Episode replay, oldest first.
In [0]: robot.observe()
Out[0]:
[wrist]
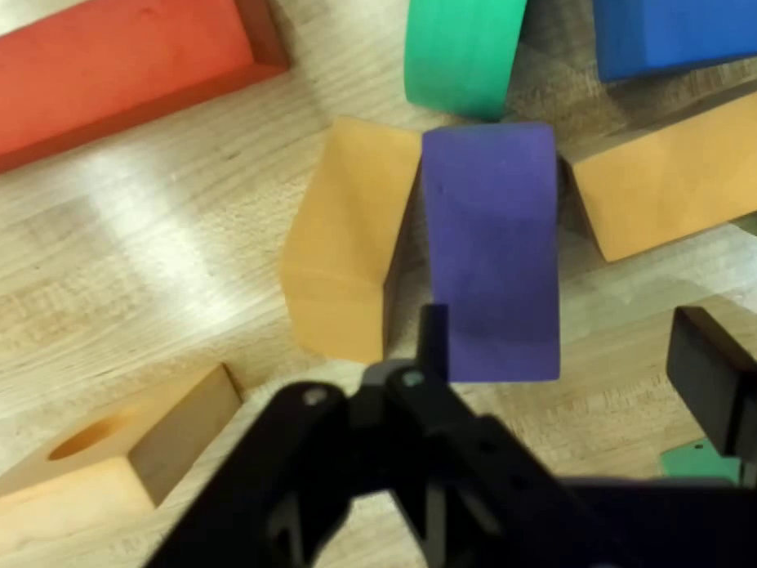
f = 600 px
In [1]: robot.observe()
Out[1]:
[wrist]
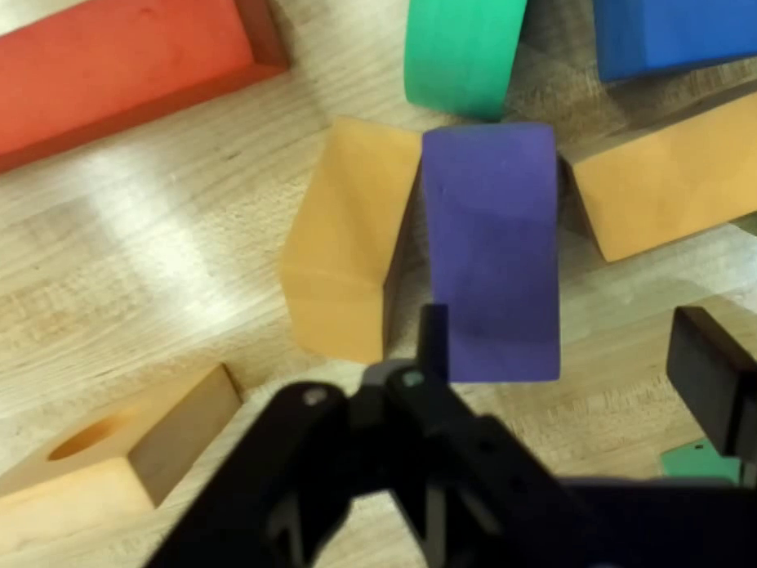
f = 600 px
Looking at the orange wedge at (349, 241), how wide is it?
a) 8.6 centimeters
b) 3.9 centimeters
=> b) 3.9 centimeters
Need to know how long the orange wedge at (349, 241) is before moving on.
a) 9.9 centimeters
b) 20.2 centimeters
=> a) 9.9 centimeters
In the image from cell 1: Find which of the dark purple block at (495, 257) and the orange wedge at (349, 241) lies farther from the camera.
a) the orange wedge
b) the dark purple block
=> a) the orange wedge
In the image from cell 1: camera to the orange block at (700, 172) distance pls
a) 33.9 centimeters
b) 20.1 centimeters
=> b) 20.1 centimeters
